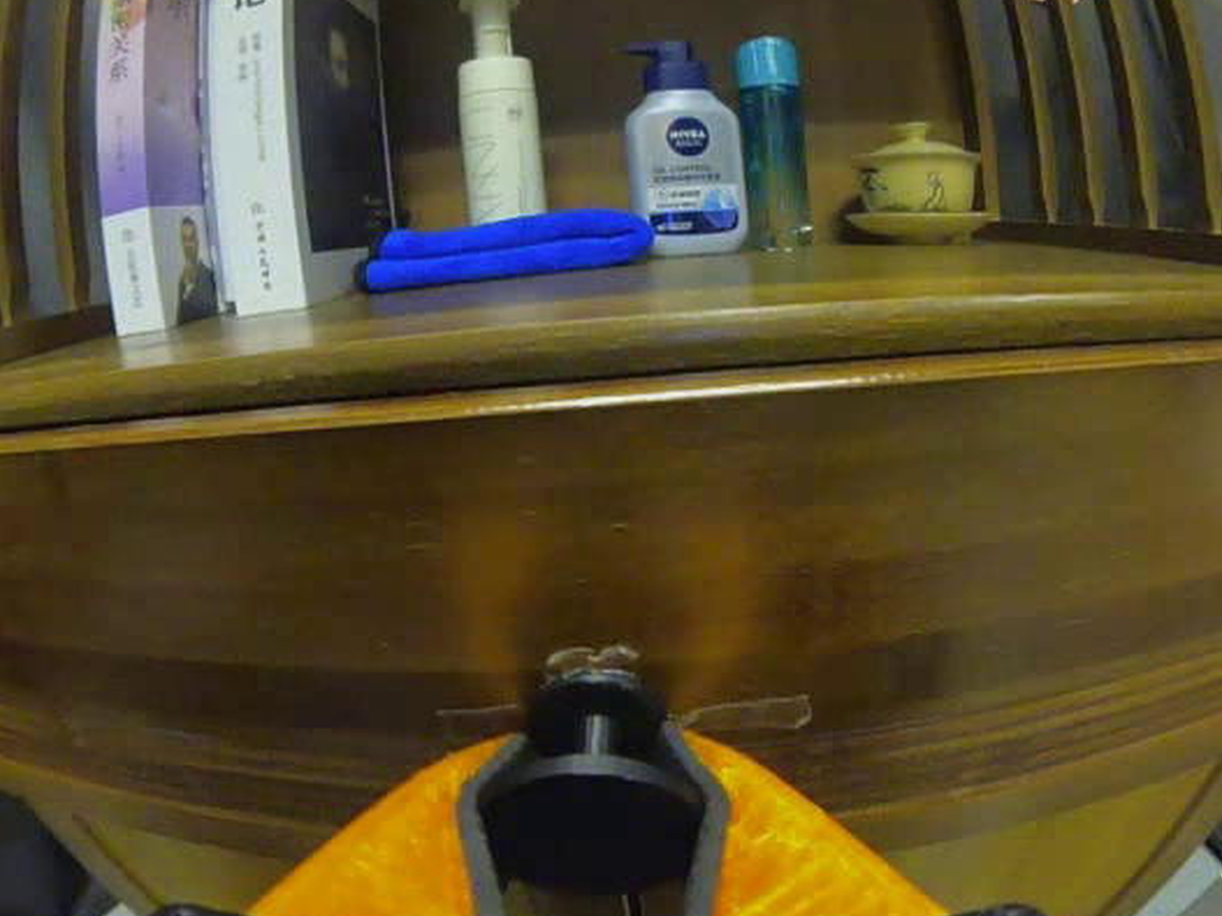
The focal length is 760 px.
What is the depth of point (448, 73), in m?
0.45
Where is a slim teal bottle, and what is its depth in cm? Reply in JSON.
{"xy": [768, 137], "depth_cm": 37.5}
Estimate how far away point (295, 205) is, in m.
0.29
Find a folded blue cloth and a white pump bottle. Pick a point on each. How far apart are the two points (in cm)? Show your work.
Folded blue cloth: pixel (504, 251), depth ≈ 33.3 cm
White pump bottle: pixel (497, 126), depth ≈ 37.5 cm
Gap across the image ≈ 9.8 cm
Depth gap = 37.5 - 33.3 = 4.2 cm
Total distance = sqrt(gap across the image^2 + depth gap^2) = sqrt(9.8^2 + 4.2^2) = 10.7 cm
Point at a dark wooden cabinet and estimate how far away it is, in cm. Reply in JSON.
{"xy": [265, 509], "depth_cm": 13.1}
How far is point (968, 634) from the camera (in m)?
0.14
